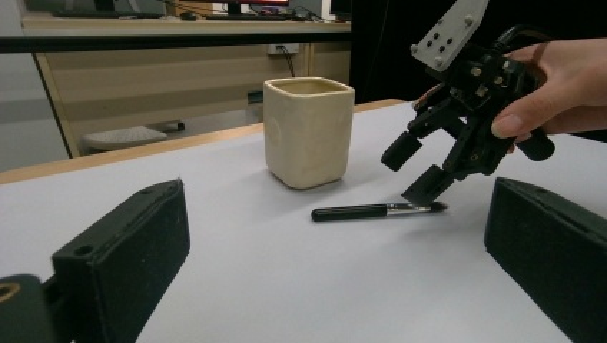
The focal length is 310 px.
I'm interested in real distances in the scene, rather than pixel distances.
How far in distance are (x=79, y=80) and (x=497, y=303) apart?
1.471 metres

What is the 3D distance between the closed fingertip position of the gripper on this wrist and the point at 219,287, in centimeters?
15.4

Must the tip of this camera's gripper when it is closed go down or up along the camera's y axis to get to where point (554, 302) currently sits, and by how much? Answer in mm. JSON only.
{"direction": "down", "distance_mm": 23}

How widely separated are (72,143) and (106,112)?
0.595ft

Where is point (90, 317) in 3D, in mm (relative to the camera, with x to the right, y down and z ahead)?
(-39, 27, 57)

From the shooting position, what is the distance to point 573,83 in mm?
221

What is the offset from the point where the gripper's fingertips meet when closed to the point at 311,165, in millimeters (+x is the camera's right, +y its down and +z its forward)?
(-2, -14, 220)

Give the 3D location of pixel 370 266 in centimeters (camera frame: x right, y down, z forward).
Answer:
(5.3, 7.7, 24.9)

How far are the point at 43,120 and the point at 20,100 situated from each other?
3.57 inches

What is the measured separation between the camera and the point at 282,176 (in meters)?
0.349

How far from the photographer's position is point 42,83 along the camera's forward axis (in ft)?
3.643

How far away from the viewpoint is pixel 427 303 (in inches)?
8.57

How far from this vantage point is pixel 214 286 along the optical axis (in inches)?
8.90

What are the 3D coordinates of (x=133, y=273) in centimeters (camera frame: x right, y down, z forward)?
(-3.7, 2.2, 6.6)

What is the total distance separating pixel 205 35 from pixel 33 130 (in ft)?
2.435

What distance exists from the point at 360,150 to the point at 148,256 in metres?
0.404

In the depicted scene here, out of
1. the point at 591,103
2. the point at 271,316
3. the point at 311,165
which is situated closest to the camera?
the point at 271,316

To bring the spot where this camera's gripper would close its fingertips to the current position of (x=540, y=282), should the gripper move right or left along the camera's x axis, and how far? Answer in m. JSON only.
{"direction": "right", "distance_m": 0.048}

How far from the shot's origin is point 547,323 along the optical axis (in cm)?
20.6

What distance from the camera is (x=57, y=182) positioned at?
35.2 centimetres

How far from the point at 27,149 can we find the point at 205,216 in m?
1.288

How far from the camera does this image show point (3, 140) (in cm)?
111.3

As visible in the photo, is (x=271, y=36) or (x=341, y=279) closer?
(x=341, y=279)

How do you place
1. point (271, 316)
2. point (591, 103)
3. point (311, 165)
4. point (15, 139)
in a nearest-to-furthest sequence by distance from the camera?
point (271, 316)
point (591, 103)
point (311, 165)
point (15, 139)

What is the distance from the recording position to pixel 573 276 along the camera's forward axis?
6.7 cm

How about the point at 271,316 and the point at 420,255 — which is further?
the point at 420,255
